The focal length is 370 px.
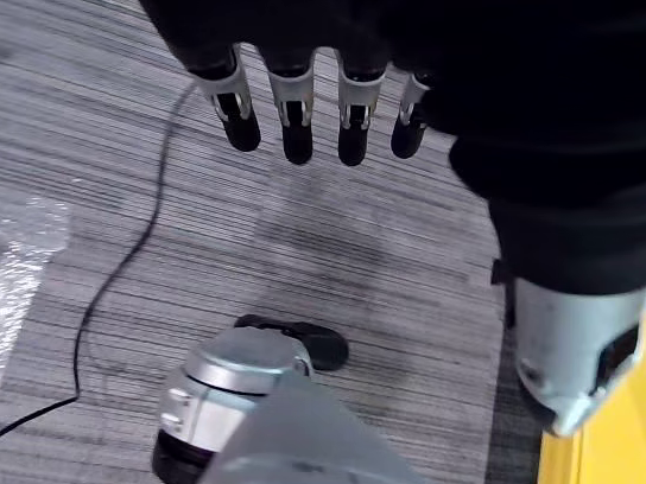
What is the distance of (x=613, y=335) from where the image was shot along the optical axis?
115 mm

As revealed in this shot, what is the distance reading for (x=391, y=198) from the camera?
2.057 feet

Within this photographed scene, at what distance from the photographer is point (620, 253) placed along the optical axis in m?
0.092

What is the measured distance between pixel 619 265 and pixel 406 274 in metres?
0.529

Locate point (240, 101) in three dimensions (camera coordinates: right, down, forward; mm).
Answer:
(-37, -63, 169)

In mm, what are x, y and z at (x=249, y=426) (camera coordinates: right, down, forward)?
(-34, 86, 172)

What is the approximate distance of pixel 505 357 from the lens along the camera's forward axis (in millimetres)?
637

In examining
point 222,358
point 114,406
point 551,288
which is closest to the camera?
point 551,288

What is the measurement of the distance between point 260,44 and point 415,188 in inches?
22.14

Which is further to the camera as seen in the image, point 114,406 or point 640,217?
point 114,406

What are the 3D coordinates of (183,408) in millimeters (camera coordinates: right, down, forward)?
(-93, 112, 249)

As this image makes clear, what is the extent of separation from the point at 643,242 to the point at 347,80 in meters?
0.124

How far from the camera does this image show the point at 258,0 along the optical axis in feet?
0.292

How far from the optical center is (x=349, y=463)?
14.7cm

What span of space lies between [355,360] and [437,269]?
0.687 feet

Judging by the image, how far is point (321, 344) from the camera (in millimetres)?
526

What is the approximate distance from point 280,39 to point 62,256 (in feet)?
1.832

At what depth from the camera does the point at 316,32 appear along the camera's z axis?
9.8 cm

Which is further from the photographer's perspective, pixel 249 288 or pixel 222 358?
pixel 249 288

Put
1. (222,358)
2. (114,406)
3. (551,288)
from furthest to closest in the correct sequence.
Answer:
(114,406) > (222,358) > (551,288)

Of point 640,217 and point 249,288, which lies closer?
point 640,217

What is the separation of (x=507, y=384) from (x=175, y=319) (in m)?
0.561

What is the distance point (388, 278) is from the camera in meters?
0.610
